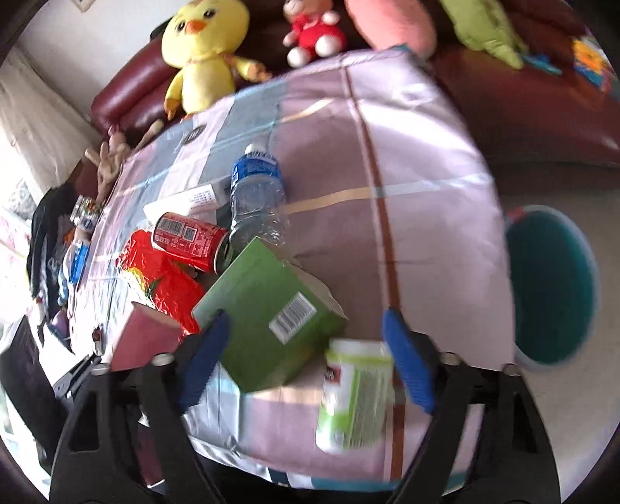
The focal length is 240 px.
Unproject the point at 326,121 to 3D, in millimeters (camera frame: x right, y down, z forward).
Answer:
(32, -205, 340)

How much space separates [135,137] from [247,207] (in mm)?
1213

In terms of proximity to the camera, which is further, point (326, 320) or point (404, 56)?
point (404, 56)

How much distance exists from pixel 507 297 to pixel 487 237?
0.202ft

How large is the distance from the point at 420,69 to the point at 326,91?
188 millimetres

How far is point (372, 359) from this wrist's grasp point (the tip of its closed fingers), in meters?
0.056

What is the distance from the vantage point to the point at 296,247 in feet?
0.855

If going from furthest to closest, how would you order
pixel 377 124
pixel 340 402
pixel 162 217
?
pixel 377 124
pixel 162 217
pixel 340 402

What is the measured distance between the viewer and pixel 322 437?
131 millimetres

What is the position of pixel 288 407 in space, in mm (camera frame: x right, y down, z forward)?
(-16, 149, 190)

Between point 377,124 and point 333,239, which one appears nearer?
point 333,239

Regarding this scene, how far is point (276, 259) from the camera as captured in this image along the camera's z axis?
0.184m

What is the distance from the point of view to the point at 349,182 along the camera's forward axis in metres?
0.272

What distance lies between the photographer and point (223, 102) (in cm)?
52.7

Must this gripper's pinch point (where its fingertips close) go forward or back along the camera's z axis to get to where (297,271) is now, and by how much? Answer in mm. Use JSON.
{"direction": "forward", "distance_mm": 55}

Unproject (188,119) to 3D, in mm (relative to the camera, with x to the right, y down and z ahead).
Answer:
(-337, -377, 550)

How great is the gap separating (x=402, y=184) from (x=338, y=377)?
208mm

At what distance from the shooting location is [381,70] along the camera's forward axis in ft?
1.071

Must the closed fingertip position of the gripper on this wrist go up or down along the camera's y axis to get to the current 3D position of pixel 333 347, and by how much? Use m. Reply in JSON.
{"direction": "down", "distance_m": 0.031}

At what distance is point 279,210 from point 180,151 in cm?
44.4

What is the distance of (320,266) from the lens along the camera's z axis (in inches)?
9.47

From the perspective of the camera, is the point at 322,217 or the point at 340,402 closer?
the point at 340,402

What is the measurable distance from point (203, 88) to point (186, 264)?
0.657m

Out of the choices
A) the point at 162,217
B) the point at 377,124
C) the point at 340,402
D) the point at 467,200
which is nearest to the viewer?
the point at 340,402

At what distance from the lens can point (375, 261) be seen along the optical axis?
0.221 metres

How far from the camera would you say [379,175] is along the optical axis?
0.856 feet

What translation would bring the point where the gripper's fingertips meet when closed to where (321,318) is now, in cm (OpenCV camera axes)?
(0.9, 0.9, 2.6)
